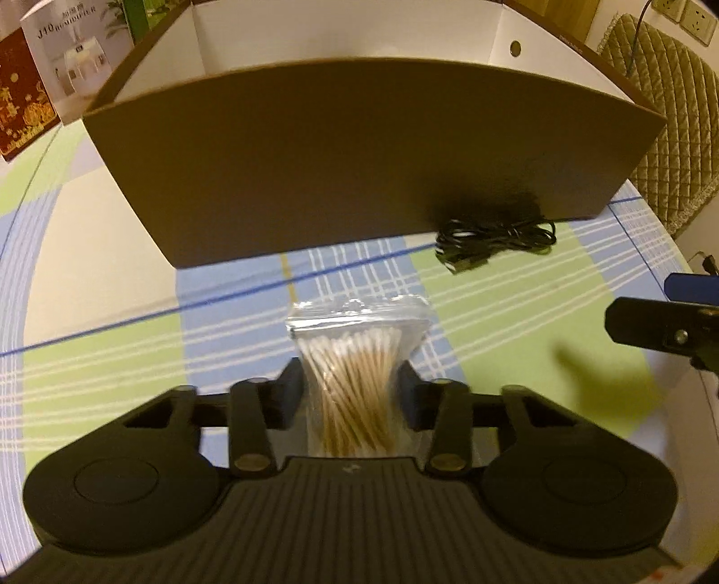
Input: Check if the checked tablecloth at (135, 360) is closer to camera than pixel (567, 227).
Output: Yes
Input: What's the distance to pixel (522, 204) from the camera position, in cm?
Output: 20.1
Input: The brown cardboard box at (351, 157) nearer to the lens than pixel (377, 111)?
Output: No
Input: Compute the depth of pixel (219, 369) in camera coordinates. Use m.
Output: 0.167
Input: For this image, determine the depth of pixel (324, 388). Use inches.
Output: 5.5
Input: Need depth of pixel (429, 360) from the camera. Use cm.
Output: 17.4
